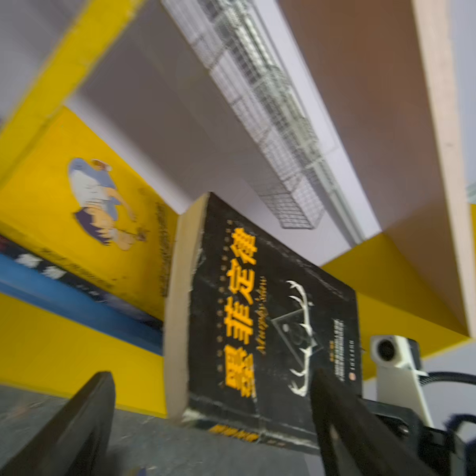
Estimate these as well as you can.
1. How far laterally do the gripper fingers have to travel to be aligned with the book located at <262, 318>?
Right 44 mm.
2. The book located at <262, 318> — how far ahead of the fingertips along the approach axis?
91 mm.
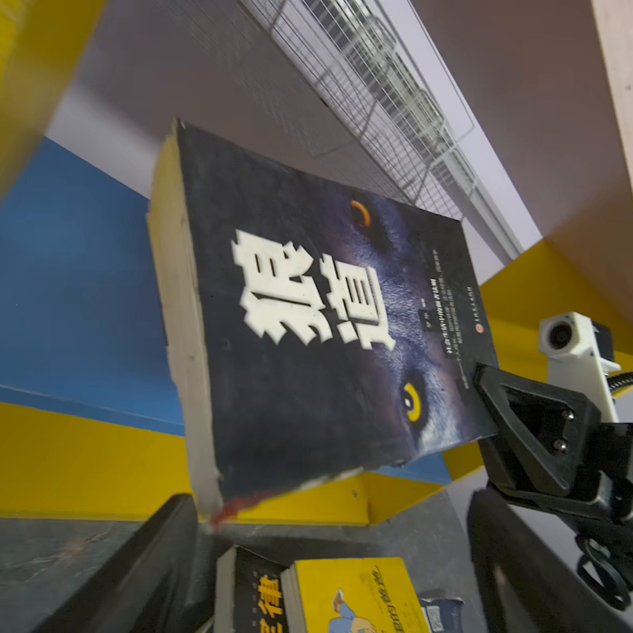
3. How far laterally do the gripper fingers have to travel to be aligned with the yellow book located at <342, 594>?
Right 20 mm.
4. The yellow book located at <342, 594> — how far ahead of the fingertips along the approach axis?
137 mm.
